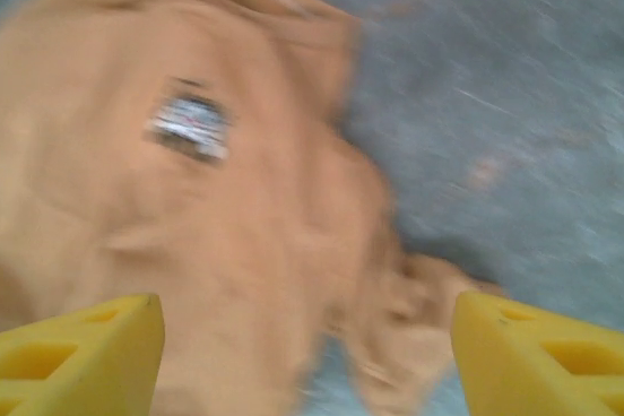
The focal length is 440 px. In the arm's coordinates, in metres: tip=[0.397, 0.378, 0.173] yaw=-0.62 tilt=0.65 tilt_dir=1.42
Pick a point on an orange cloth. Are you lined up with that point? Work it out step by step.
Orange cloth: at (242, 213)
Going straight down, the gripper lands at: (391, 249)
Error right in the image ≈ -0.070 m
Error up in the image ≈ 0.016 m
Image right, in the arm's axes = (cos(yaw), sin(yaw)) = (cos(-0.62), sin(-0.62)) = (0.814, -0.581)
Image up, in the arm's axes = (-sin(yaw), cos(yaw)) = (0.581, 0.814)
Move = error right × image right + error up × image up = -0.070 × (0.814, -0.581) + 0.016 × (0.581, 0.814) = (-0.048, 0.054) m
New position = tip + move = (0.397, 0.378) + (-0.048, 0.054) = (0.349, 0.432) m
Distance to move = √((-0.048)² + 0.054²) = 0.072 m
Lined up (within 0.02 m)? 0.072 ≥ 0.02, so no
